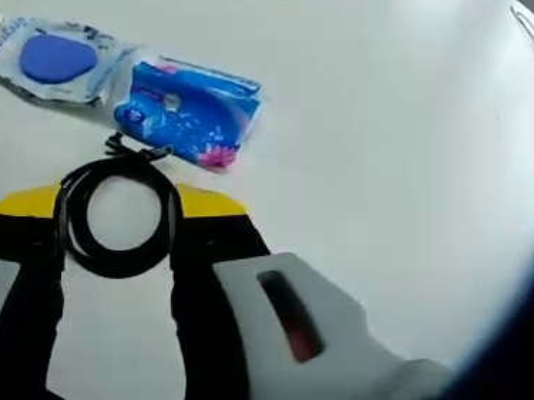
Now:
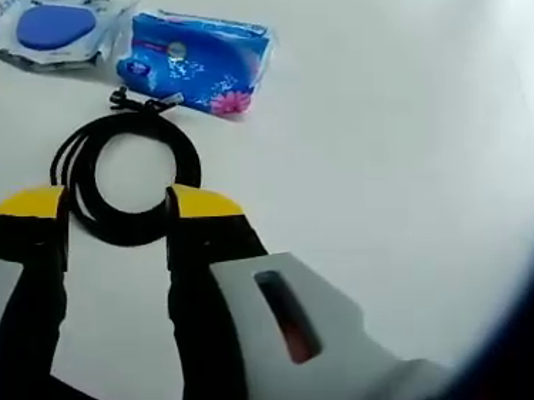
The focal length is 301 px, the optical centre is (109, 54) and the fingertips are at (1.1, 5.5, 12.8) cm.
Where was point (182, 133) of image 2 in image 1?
[171, 183]
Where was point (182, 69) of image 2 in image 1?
[176, 119]
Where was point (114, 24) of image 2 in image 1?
[115, 68]
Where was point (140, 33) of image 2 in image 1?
[139, 81]
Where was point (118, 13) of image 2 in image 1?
[120, 55]
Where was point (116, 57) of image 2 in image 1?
[114, 102]
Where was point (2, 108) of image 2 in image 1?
[2, 137]
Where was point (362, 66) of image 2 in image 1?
[346, 126]
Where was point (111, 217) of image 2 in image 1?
[102, 253]
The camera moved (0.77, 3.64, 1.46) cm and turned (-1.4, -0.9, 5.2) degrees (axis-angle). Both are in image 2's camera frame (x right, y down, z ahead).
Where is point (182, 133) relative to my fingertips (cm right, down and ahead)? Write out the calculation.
Match in image 1: (171, 183)
Lens distortion: too large to triangulate
Depth: about 22.0 cm
Right of the camera: about 5.6 cm
Down from the camera: about 6.0 cm
Offset = (right, down, depth) - fingertips = (5.6, 6.0, 22.0) - (1.1, 5.5, 12.8) = (4.5, 0.5, 9.2) cm
Between the fingers? no
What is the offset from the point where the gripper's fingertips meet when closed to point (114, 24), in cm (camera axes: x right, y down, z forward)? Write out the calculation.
Match in image 1: (115, 68)
Lens distortion: small
Corrected for the turn = (115, 68) rotated by (1.4, 0.9, -5.2) degrees = (121, 60)
Shift in y = 60 - 24 = 36 px
Pixels from centre = 60 - 54 = 6 px
Depth = (focal length * move down - pixels from centre * move ahead) / shift = (301 * 3.64 - 6 * 1.46) / 36 = (1095.64 - 8.76) / 36 = 1086.88 / 36 = 30.2 cm
Right of the camera = (x - centre x) * depth / focal length = (114 - 109) * 30.2 / 301 = 0.5 cm
Down from the camera = (y - centre y) * depth / focal length = (24 - 54) * 30.2 / 301 = -3.0 cm
Offset = (right, down, depth) - fingertips = (0.5, -3.0, 30.2) - (1.1, 5.5, 12.8) = (-0.6, -8.5, 17.4) cm
Between the fingers? no
